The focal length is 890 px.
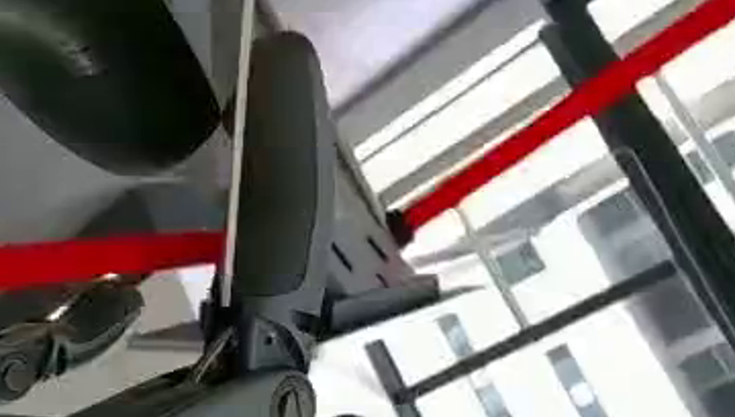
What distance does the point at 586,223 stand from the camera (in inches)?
148.63

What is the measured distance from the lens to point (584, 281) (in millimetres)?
3779

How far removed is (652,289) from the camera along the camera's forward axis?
363.4cm

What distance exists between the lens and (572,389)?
3.781 meters

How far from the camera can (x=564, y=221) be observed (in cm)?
381.9

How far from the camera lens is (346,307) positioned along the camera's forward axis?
1.154 m

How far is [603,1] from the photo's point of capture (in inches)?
147.22

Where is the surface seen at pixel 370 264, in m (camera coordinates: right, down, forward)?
(-0.001, 0.081, 1.294)

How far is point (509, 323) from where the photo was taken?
391.8 cm

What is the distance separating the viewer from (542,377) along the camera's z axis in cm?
383.2
